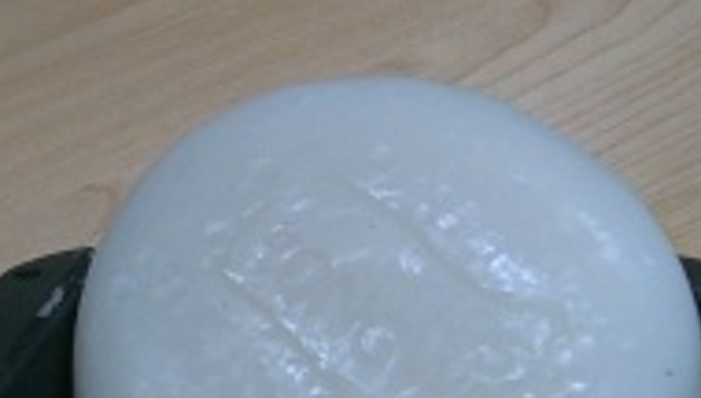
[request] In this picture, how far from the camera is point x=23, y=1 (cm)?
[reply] about 21.4 centimetres
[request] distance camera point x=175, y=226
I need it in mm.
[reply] about 79 millimetres
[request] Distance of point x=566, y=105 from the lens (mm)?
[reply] about 221 millimetres
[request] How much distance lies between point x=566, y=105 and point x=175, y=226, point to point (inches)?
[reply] about 6.4 inches
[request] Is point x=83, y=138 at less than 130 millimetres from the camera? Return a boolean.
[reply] false
